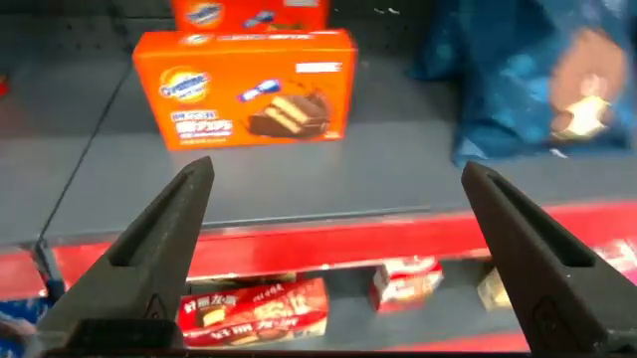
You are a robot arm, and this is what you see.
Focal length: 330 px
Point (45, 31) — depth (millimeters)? about 406 millimeters
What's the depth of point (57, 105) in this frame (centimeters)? about 37.0 centimeters
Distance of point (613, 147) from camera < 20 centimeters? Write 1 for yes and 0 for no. 0
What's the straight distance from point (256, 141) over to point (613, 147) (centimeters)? about 38.0 centimeters
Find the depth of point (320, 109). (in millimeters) about 316 millimeters
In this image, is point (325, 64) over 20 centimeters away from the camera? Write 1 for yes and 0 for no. 1
